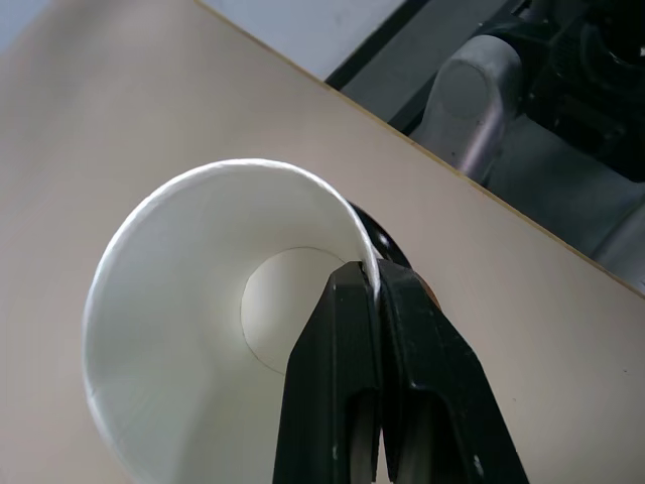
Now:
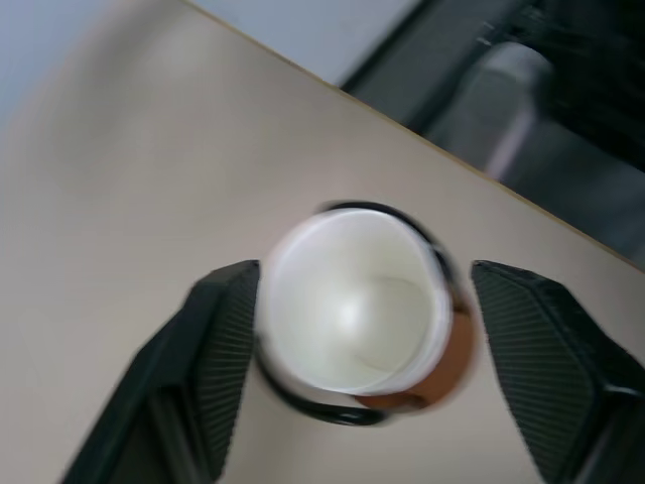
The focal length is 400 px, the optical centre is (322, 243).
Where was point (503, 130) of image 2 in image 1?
[473, 124]
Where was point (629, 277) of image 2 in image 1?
[587, 275]
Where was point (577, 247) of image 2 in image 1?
[537, 242]
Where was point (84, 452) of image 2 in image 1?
on the gripper
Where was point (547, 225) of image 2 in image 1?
[507, 219]
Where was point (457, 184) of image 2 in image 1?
[416, 174]
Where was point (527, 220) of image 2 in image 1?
[487, 213]
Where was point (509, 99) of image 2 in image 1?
[480, 92]
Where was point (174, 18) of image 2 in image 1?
out of view
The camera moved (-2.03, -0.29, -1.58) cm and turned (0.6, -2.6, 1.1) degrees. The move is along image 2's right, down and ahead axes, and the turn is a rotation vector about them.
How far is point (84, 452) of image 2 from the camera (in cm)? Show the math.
In image 1: it moves with the camera, so can't triangulate
Estimated depth ≈ 5.3 cm
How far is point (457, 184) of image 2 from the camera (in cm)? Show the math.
In image 1: (416, 174)
Lens distortion: small
Without the rotation = (416, 174) rotated by (-0.6, 2.6, -1.1) degrees = (434, 176)
Parallax in x = 434 - 457 = -23 px
Pixels from centre = 434 - 322 = 112 px
Depth = (focal length * move right - pixels from centre * move ahead) / parallax = (400 * (-2.03) - 112 * (-1.58)) / (-23) = (-812 - (-176.96)) / (-23) = -635.04 / (-23) = 27.6 cm
